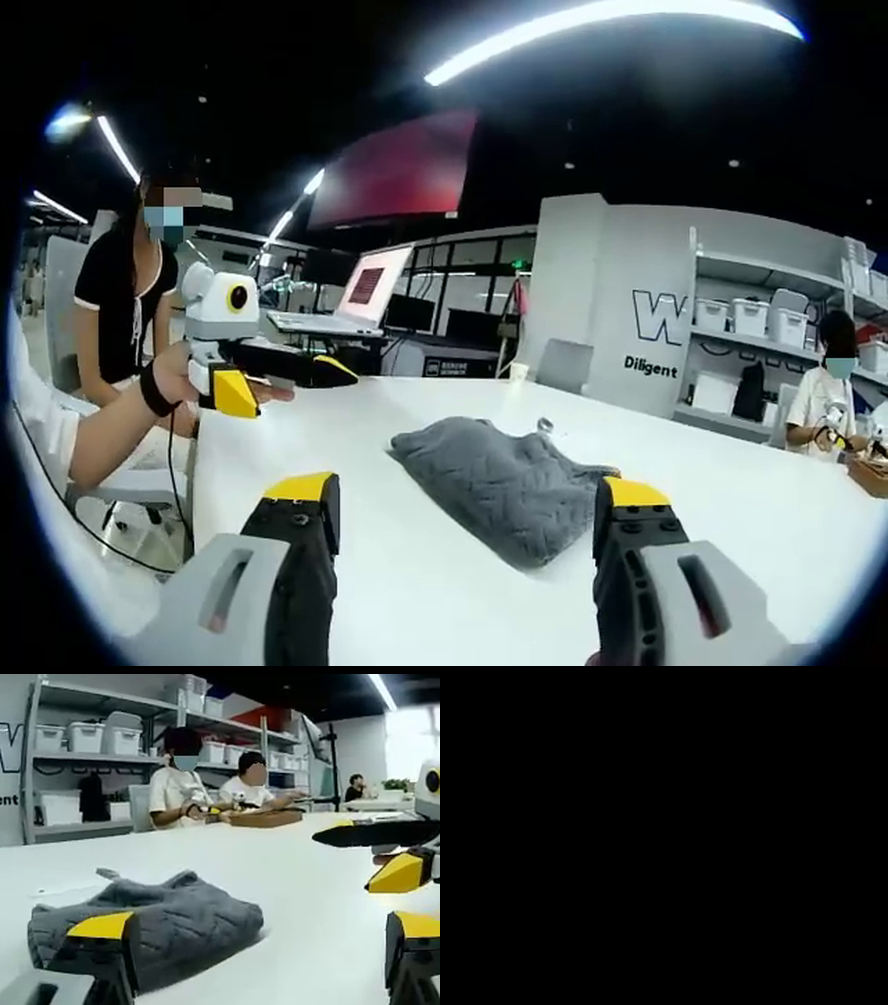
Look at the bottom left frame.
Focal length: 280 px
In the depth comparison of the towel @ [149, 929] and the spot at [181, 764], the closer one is the towel @ [149, 929].
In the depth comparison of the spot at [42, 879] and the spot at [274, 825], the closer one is the spot at [42, 879].
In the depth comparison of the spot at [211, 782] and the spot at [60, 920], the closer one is the spot at [60, 920].
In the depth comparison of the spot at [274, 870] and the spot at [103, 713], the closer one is the spot at [274, 870].
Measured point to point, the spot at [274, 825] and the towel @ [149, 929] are 1.147 meters apart.
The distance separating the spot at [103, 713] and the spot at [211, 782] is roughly 1.617 meters.
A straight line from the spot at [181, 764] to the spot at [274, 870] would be 1.357 meters long.
